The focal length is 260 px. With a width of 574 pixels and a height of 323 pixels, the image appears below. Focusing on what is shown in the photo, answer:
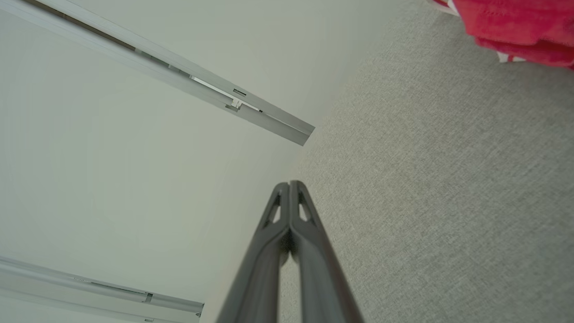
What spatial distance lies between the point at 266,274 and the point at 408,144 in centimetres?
19.5

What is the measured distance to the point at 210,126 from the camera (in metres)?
0.742

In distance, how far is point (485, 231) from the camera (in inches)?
5.76

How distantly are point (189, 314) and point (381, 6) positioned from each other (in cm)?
141.0

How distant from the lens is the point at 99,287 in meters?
1.061

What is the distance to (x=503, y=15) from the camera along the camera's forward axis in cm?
13.5

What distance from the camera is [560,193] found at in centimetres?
12.4

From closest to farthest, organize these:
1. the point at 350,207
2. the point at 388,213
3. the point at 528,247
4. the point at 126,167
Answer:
the point at 528,247, the point at 388,213, the point at 350,207, the point at 126,167

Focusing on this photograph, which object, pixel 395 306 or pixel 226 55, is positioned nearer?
pixel 395 306

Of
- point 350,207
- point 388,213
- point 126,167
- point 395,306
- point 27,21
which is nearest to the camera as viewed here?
point 395,306

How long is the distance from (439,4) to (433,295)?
0.250 metres

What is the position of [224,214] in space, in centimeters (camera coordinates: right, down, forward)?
(-22.5, 19.1, 91.8)

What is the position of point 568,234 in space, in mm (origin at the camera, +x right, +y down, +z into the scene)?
(132, 34, 115)

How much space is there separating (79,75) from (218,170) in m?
0.443

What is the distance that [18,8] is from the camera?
1.731 ft

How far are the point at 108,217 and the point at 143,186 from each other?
211 millimetres

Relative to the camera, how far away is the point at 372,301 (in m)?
0.192

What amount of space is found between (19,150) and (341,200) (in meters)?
0.986

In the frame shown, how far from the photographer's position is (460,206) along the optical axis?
164 millimetres

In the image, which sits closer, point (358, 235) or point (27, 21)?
point (358, 235)

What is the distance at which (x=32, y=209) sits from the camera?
84.4 centimetres

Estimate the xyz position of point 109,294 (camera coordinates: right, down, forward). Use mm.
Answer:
(-778, 583, 1064)

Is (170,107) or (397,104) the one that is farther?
(170,107)
